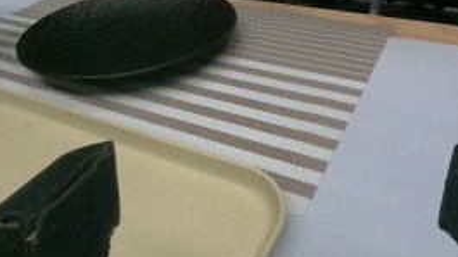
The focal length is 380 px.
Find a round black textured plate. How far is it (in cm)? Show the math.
Position in the image: (127, 33)
Opposite edges: (17, 52), (235, 13)
Apparent size = √((235 - 17)² + (52 - 13)²) = 221 px
Actual size ≈ 20.5 cm
Depth = focal length × actual size / apparent size = 380 × 20.5 / 221 = 35.2 cm
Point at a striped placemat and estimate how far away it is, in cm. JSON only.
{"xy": [258, 102], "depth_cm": 29.3}
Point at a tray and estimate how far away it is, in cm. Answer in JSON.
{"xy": [197, 231], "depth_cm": 19.9}
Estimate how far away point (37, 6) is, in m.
0.494
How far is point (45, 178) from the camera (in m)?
0.072
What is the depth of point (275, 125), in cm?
27.0
